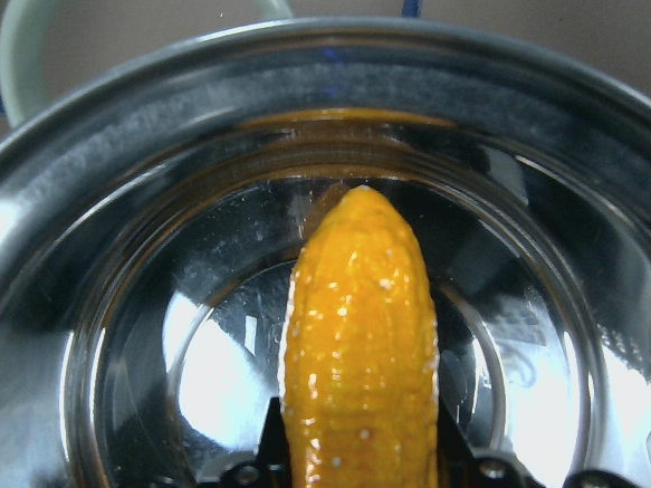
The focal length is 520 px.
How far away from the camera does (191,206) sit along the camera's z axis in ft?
0.569

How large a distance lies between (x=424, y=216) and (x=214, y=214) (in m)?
0.076

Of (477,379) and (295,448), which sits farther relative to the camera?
(477,379)

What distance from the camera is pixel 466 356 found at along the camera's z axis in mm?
214

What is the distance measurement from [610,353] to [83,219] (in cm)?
17.1

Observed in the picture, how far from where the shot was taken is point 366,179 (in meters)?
0.174

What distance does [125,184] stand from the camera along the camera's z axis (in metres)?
0.136

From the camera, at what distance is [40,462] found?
0.521 ft

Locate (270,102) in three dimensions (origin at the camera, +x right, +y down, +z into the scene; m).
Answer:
(-0.014, -0.035, 0.128)

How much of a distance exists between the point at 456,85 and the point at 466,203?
0.057m

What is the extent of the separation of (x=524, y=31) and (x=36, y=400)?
0.242 metres

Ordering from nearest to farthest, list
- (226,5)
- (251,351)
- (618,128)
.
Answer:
(618,128) → (251,351) → (226,5)

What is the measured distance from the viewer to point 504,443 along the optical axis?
206 mm

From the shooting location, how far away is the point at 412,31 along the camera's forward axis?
0.117 metres

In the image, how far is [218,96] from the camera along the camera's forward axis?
0.125 meters

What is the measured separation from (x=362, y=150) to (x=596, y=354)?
0.359 ft

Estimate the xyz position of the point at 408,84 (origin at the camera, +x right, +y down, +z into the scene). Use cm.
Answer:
(2.0, -3.9, 12.6)

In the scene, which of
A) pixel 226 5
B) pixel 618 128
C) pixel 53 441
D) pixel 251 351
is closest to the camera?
pixel 618 128

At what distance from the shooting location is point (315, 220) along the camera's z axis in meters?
0.174

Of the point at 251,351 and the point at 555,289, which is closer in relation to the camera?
the point at 555,289

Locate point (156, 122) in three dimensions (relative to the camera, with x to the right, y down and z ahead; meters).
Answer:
(-0.041, -0.030, 0.124)

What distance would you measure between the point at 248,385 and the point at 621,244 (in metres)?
0.142

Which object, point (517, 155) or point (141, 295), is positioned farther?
point (141, 295)
